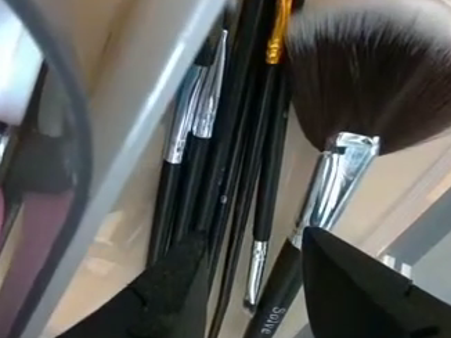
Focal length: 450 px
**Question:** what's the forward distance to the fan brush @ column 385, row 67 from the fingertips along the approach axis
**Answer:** 2.1 cm.

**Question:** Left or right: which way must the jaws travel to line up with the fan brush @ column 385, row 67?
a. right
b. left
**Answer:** a.

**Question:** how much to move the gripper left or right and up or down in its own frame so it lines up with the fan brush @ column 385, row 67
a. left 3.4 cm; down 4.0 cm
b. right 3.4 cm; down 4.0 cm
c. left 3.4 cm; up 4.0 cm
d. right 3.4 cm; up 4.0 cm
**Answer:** d.

